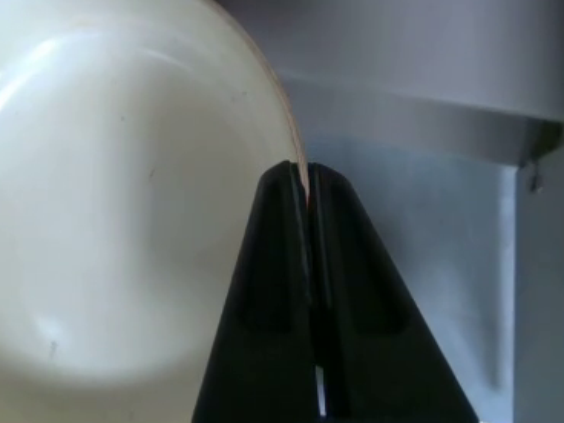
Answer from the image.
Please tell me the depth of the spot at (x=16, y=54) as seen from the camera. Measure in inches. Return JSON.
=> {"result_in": 6.9}
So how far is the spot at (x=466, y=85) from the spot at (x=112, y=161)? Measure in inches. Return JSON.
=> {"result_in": 15.5}
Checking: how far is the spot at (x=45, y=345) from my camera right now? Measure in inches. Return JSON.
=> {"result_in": 7.1}
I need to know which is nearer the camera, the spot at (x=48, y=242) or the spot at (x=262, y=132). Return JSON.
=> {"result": "spot at (x=262, y=132)"}
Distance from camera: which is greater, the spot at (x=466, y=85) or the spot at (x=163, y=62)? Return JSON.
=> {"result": "spot at (x=466, y=85)"}
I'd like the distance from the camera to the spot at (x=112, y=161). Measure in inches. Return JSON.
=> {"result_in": 7.0}
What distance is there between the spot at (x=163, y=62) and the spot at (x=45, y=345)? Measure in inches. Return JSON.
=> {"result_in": 4.3}
